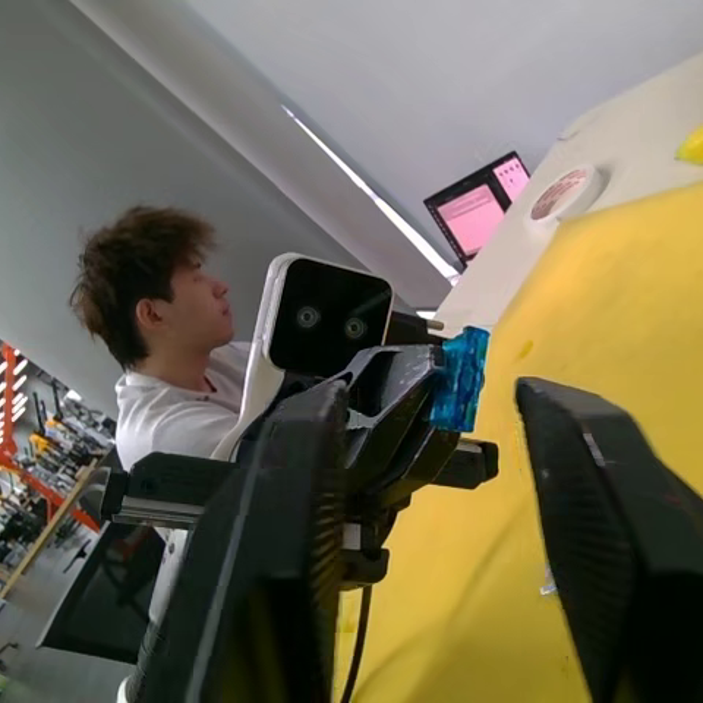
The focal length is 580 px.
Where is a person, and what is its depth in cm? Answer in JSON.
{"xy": [167, 337], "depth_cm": 89.2}
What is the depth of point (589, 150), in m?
0.766
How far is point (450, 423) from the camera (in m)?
0.118
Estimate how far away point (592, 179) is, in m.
0.678
